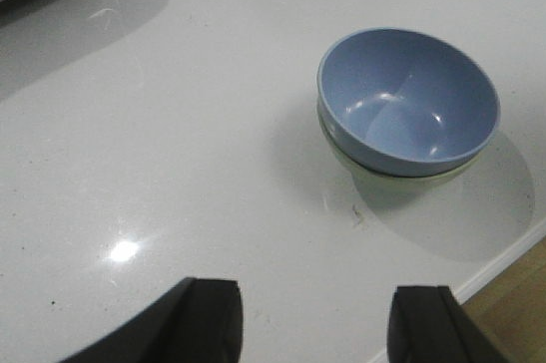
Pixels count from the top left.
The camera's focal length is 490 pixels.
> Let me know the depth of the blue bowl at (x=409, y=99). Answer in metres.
0.410
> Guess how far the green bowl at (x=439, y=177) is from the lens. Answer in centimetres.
33.3
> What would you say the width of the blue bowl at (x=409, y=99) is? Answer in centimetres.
13.2
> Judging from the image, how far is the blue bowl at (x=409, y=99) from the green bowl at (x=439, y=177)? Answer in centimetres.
10.3
